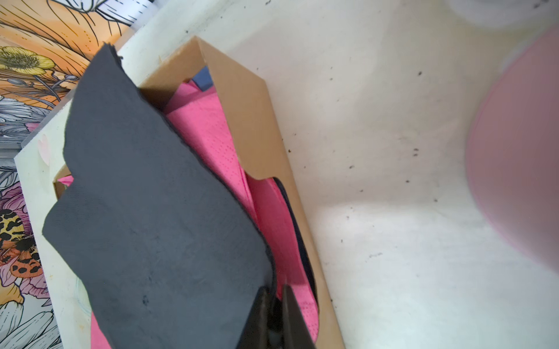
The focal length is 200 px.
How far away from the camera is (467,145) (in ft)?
0.293

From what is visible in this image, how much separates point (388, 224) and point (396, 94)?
2.59 inches

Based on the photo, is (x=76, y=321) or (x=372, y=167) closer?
(x=372, y=167)

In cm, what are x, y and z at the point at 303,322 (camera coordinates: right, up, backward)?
(0.9, -4.1, -6.2)

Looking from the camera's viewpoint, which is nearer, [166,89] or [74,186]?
[166,89]

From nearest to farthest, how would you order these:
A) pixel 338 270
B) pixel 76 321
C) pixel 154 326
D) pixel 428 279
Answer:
pixel 428 279 → pixel 338 270 → pixel 154 326 → pixel 76 321

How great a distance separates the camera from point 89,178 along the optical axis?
0.142 m

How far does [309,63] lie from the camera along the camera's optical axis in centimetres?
11.9

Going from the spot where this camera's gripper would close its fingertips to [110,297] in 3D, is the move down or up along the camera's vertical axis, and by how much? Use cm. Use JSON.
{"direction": "down", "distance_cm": 3.9}

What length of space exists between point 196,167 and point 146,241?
7.4cm

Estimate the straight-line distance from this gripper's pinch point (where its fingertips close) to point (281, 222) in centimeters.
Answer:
3.2

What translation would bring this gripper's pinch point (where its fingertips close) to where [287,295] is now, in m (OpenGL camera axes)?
(0.004, 0.011, 0.021)

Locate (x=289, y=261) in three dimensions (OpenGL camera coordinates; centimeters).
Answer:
(0.8, -3.7, -9.9)

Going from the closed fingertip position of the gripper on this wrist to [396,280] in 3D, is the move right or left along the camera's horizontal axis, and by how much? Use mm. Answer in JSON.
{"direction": "right", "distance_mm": 70}

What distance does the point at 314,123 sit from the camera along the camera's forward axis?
0.400ft

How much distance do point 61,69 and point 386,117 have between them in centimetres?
37.3

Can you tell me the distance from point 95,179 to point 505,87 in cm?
23.4

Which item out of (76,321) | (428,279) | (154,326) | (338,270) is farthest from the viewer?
(76,321)

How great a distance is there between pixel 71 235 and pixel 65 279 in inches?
13.42

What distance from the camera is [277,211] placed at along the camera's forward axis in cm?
9.8

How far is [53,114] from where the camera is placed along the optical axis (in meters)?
0.317

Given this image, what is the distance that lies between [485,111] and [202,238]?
0.478 ft

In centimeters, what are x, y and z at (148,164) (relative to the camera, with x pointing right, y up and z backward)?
(-7.4, 1.0, -11.5)

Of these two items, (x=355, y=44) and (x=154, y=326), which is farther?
(x=154, y=326)

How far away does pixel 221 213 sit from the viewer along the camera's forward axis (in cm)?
10.1

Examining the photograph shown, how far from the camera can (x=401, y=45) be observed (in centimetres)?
9.8

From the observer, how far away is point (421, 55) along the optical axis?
0.095 metres
